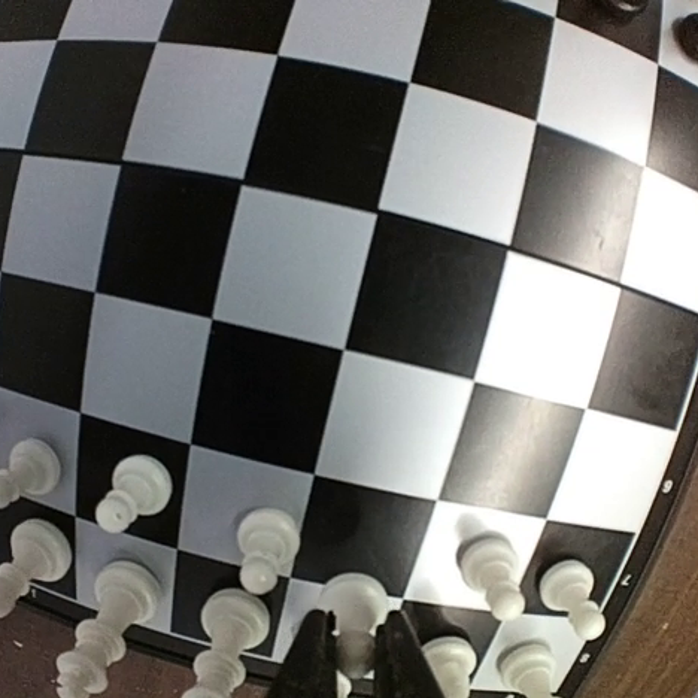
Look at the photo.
Input: how far the board at 307,224 from gripper fingers
A rough figure will do.
Output: 9 centimeters away.
